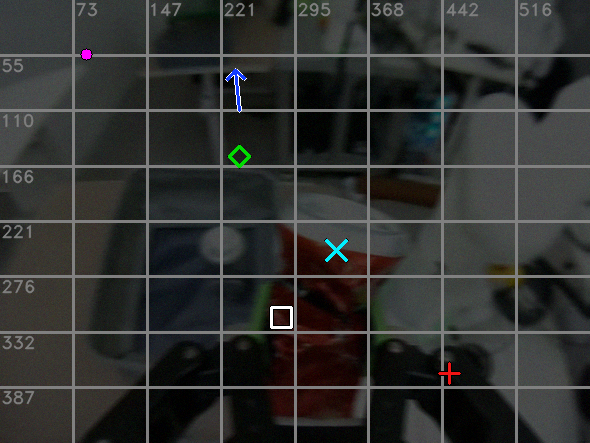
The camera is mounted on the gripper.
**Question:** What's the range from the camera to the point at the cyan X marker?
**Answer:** 116mm.

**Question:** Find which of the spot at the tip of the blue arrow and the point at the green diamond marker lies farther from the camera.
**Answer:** The point at the green diamond marker.

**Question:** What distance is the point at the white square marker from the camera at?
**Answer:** 124mm.

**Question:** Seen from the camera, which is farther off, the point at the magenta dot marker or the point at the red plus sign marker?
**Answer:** The point at the magenta dot marker.

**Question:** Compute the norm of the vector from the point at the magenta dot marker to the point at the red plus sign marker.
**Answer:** 2621mm.

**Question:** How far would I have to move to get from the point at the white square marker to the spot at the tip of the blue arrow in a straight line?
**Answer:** 1308mm.

